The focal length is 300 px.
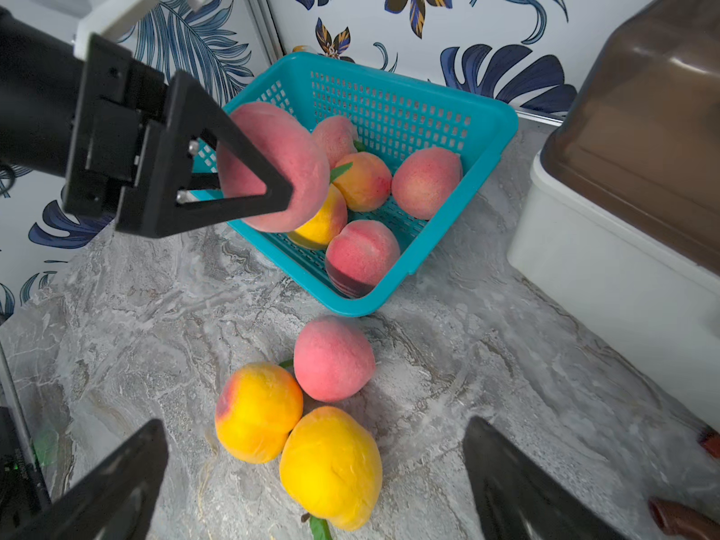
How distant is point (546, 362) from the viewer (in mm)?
309

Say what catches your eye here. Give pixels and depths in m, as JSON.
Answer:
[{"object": "teal basket", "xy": [498, 122], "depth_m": 0.318}, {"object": "table", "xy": [133, 304], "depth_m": 0.402}]

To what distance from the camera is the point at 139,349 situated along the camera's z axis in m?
0.367

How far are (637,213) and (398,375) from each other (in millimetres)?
215

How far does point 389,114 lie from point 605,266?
281mm

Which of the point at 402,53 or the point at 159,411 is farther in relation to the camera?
the point at 402,53

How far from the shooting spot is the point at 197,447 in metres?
0.306

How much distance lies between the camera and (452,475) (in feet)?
0.905

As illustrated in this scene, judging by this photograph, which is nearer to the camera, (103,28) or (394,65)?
(103,28)

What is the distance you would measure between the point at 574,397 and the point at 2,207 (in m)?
0.780

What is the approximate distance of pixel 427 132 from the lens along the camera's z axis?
38.6 cm

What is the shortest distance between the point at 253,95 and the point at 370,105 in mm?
175

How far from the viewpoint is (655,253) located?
0.208 meters

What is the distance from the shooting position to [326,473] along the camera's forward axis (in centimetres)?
22.0

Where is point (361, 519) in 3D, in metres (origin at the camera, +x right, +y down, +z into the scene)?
(-0.001, 0.171, 0.228)

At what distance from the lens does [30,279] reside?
468mm

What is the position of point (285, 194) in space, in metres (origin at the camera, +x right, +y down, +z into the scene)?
(-0.045, -0.042, 0.174)

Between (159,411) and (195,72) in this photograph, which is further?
(195,72)
